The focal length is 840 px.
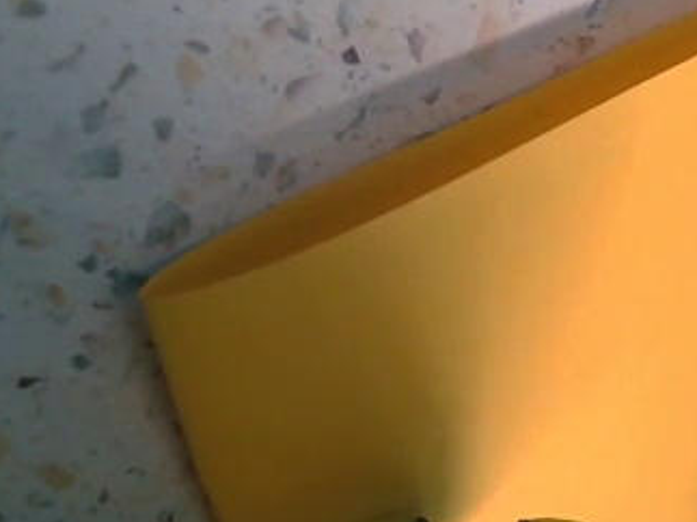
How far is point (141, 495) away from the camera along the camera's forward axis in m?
0.072

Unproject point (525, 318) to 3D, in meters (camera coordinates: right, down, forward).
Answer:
(0.020, 0.006, 0.092)

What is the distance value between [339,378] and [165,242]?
0.85 inches

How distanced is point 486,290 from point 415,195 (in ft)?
0.048

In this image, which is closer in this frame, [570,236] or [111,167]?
[111,167]

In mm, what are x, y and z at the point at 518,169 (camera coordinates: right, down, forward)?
(18, -9, 85)

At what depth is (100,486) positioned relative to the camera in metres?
0.070

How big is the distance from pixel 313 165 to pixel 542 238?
0.030m

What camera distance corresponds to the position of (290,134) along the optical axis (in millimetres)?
71

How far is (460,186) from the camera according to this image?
81mm

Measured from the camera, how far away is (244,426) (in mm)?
74

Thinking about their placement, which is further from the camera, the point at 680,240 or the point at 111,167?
the point at 680,240

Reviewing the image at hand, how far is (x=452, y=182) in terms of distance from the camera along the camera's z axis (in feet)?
0.265

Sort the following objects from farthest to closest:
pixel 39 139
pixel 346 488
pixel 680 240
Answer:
1. pixel 680 240
2. pixel 346 488
3. pixel 39 139

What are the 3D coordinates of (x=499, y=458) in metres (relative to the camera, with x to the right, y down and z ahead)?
(0.018, 0.023, 0.097)

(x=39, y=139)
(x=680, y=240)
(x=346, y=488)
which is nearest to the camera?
(x=39, y=139)

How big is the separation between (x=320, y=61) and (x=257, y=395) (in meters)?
0.029

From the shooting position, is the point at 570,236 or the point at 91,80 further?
the point at 570,236

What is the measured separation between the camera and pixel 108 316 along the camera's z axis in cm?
6.6

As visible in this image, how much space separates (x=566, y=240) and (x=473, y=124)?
2.0 centimetres

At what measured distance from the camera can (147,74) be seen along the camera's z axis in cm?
6.2

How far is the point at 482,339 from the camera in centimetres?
8.9

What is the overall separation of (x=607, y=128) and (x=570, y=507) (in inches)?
2.02
